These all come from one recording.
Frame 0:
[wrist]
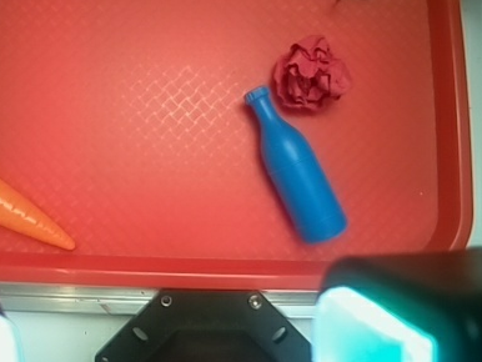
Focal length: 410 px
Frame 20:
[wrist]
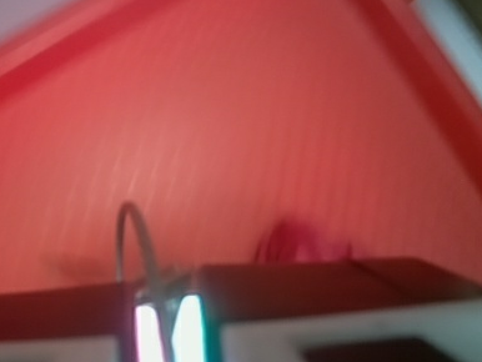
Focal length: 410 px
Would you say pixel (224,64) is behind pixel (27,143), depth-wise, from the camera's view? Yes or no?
Yes.
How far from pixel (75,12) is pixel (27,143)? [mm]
60 millimeters.
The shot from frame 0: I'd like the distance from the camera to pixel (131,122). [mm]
295 millimeters.
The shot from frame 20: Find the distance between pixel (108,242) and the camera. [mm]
179 millimeters.
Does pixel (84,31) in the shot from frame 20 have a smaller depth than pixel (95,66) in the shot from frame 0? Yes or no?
Yes.
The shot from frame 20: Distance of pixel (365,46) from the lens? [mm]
218 millimeters.
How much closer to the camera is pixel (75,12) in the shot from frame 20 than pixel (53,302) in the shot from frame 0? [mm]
116 millimeters.
